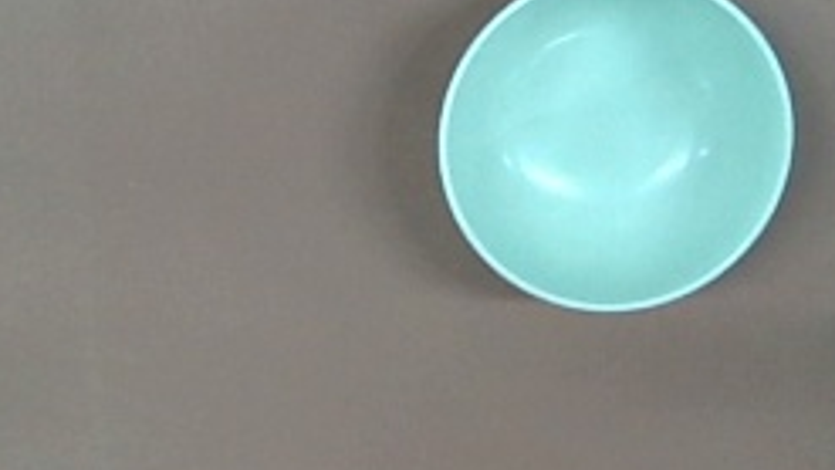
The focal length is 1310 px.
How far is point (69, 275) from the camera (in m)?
0.573
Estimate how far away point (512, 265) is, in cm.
52.3
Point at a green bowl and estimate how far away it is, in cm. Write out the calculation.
Position in the image: (613, 136)
Endpoints: (441, 138), (792, 138)
Span in the image = 792 − 441 = 351 px
Physical span ≈ 13.6 cm
Depth = focal length × physical span / span in the image = 1310 × 13.6 / 351 = 50.8 cm
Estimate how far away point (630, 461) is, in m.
0.598
